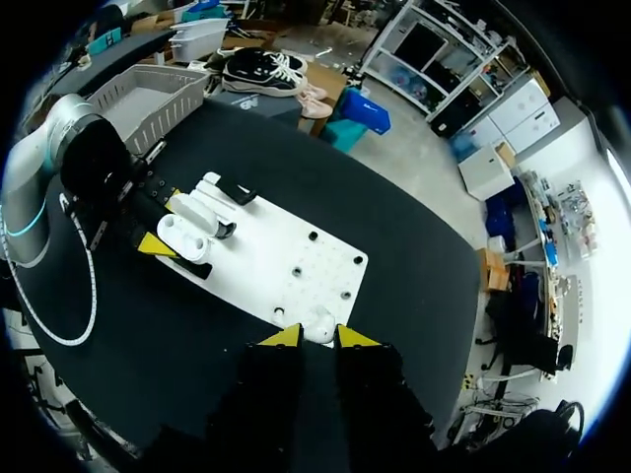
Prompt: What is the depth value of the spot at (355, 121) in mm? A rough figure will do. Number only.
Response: 1137

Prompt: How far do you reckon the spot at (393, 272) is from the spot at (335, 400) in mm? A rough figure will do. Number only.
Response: 242

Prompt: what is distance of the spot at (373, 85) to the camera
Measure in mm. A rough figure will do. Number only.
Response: 2126

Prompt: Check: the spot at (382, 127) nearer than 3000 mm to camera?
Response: Yes.

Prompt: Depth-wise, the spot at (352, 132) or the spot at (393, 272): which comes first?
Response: spot at (393, 272)

